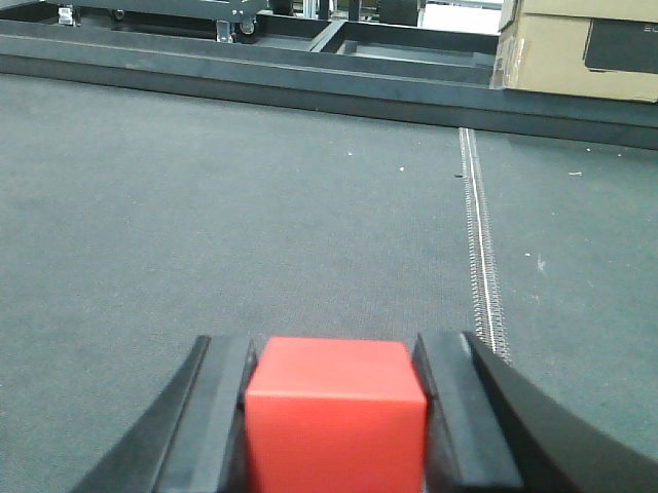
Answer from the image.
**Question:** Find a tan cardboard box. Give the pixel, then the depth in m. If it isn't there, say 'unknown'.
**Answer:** (576, 52), 0.822 metres

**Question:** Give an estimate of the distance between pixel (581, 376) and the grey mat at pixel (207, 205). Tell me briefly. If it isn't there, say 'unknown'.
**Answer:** Roughly 0.467 metres in a straight line.

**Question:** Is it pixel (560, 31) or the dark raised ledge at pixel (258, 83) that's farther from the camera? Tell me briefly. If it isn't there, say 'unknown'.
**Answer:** It's the dark raised ledge at pixel (258, 83).

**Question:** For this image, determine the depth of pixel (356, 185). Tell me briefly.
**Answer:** I'd estimate 0.733 metres.

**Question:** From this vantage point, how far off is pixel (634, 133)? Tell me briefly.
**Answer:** Depth: 0.874 metres.

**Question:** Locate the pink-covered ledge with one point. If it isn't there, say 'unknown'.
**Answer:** unknown

